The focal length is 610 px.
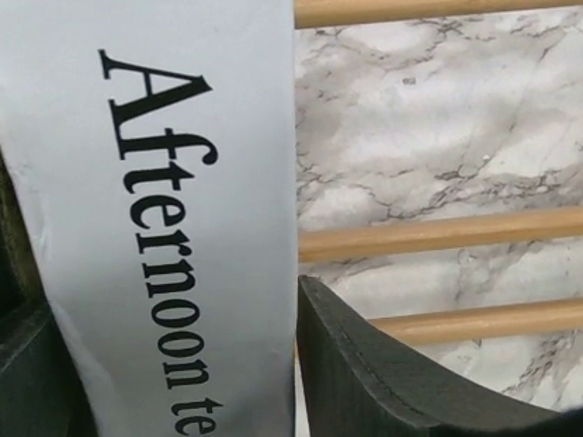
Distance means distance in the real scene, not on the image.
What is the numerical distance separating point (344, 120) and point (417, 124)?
4.3 cm

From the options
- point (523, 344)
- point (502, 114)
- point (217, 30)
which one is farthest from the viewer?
point (502, 114)

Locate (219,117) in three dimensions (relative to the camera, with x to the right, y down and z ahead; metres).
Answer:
(-0.010, -0.014, 0.083)

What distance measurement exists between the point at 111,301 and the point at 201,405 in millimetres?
32

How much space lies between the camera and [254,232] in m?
0.096

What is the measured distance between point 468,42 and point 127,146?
33.6cm

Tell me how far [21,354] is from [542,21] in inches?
14.95

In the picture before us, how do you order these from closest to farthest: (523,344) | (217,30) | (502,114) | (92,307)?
(217,30) < (92,307) < (523,344) < (502,114)

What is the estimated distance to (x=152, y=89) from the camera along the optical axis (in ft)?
0.261

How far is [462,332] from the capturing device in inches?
12.15

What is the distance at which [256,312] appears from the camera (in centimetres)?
10.6

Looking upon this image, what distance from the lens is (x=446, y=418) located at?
0.068 metres

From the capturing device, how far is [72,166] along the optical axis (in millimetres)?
84

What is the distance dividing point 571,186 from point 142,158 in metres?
0.336

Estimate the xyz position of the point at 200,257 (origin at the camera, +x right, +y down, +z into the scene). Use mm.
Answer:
(-15, 6, 97)

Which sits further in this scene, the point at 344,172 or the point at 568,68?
the point at 568,68

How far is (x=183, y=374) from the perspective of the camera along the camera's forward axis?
0.372ft

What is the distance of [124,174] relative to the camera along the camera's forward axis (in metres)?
0.086

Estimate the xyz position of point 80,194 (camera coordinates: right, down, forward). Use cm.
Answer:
(-3.1, -0.4, 8.7)

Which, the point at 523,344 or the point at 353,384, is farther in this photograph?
the point at 523,344

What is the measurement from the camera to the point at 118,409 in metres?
0.117

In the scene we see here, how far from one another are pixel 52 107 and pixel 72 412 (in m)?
0.073

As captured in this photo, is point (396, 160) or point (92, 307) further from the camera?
point (396, 160)
